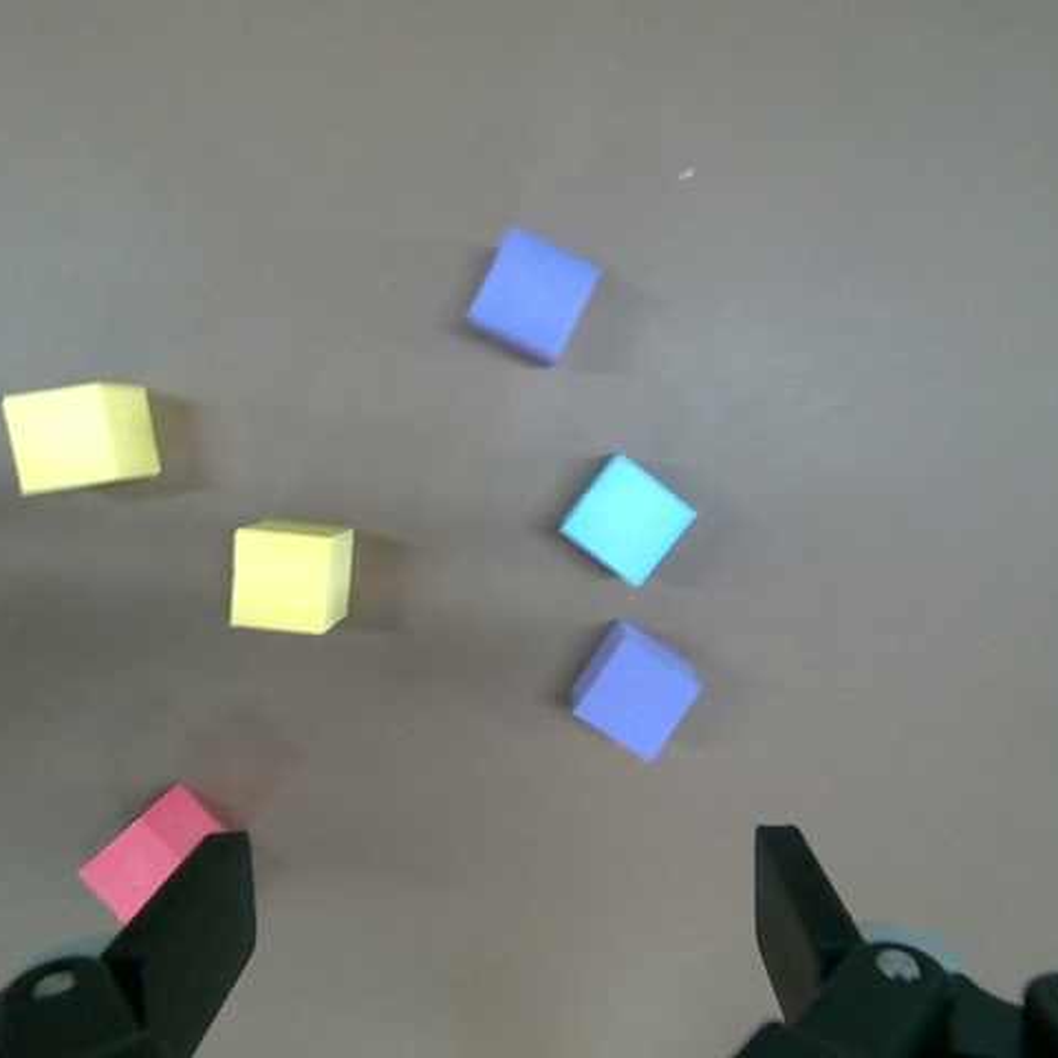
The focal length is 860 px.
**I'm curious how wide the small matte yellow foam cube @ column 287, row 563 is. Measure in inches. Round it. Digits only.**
3

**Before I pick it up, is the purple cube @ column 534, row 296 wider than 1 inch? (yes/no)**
Yes.

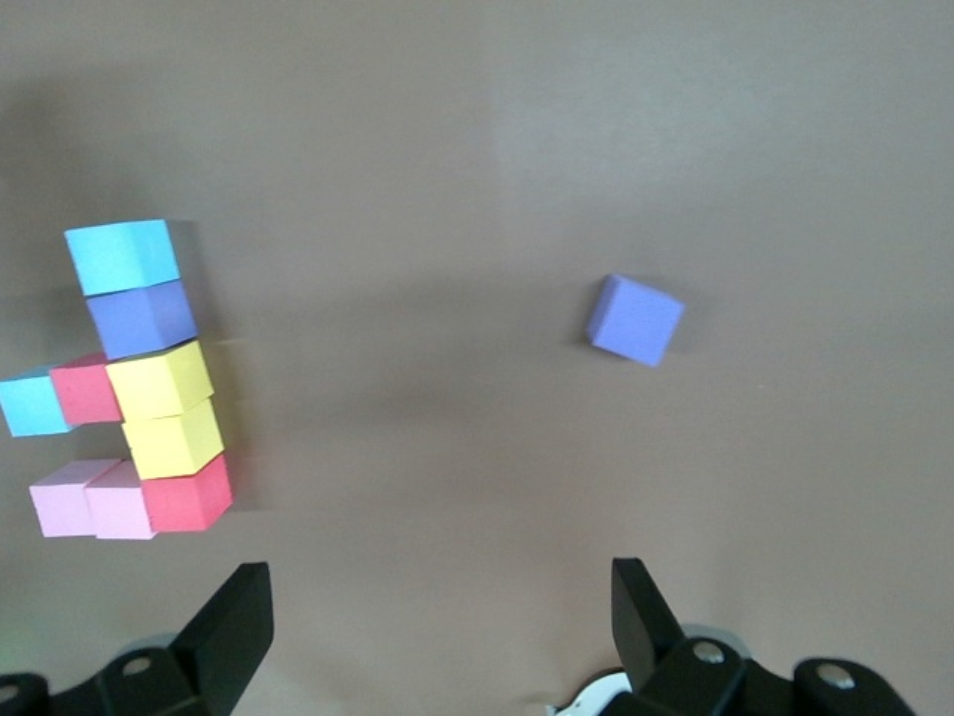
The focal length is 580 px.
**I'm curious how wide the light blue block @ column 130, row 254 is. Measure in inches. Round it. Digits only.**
2

